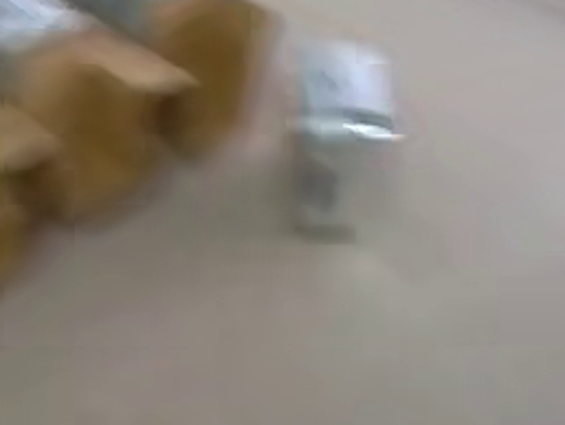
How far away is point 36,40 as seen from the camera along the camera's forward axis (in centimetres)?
23.8

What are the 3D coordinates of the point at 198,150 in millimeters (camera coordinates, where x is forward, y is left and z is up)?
(267, 26, 18)

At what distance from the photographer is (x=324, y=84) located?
0.836 ft

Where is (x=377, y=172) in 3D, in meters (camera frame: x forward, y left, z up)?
(0.272, -0.028, 0.012)

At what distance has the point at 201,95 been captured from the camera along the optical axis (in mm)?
262

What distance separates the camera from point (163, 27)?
0.253 meters

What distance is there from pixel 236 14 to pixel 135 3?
0.099ft

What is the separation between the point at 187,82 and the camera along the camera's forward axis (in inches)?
9.82

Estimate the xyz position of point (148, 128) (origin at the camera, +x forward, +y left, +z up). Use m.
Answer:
(0.243, 0.037, 0.023)

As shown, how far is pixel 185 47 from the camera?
10.21 inches

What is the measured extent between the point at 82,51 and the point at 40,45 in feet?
0.038

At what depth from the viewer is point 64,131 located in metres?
0.237

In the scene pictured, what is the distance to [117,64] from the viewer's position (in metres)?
0.243

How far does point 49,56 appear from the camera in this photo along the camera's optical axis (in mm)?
235
